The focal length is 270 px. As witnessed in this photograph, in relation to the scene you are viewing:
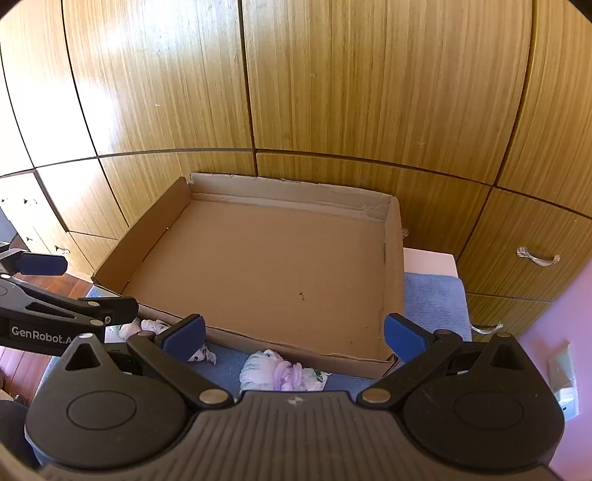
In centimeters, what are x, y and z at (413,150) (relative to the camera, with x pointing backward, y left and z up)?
(-30.2, -15.3, 12.4)

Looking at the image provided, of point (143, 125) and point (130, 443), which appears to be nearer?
point (130, 443)

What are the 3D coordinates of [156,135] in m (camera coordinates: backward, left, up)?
(-0.335, 0.199, 0.164)

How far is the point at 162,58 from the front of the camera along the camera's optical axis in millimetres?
251

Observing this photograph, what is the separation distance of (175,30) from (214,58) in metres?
0.07

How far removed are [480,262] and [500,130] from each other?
0.777 ft

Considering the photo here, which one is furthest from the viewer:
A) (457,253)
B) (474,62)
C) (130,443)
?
(457,253)

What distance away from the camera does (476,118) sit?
245 mm

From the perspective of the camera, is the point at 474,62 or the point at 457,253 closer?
the point at 474,62

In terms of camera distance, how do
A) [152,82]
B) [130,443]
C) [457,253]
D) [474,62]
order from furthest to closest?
[457,253] → [152,82] → [474,62] → [130,443]

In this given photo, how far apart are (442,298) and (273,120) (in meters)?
0.29

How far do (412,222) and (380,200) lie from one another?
8.2cm

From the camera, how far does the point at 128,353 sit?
7.0 centimetres

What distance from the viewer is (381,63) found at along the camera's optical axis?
0.773 ft

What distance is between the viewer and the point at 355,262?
1.022 ft

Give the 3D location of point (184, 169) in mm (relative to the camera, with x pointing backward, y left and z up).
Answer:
(-374, 163, 119)

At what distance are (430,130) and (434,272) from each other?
17.6cm

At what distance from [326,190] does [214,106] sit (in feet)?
0.61

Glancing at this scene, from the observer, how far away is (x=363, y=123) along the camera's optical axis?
294 millimetres

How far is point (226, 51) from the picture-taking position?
0.24 meters

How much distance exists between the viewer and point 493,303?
44.9 centimetres

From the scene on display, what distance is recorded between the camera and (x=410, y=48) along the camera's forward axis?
0.697 feet
